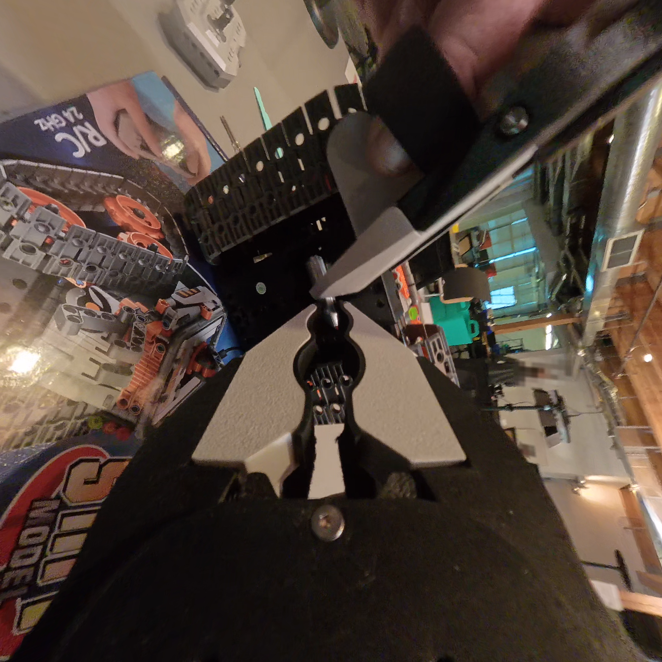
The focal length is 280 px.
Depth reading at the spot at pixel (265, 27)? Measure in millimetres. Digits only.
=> 432
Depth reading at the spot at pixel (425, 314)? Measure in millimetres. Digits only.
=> 2220
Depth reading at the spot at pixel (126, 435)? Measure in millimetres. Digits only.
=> 126
